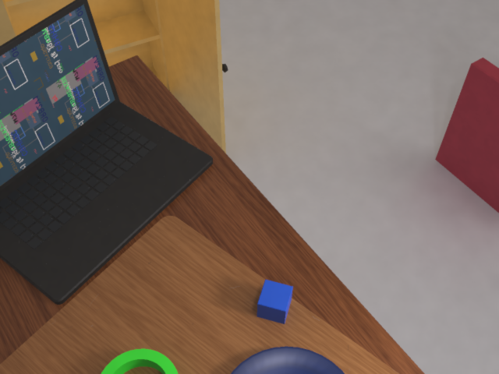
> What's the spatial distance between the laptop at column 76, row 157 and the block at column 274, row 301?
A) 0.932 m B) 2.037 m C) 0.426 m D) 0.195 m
C)
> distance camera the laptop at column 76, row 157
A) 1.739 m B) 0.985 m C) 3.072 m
B)
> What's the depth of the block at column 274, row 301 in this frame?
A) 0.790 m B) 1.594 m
A)
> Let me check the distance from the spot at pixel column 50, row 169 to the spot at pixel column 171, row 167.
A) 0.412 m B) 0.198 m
B)
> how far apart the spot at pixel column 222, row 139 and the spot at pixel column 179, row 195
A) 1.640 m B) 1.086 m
B)
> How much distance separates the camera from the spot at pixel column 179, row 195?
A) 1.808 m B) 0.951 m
B)
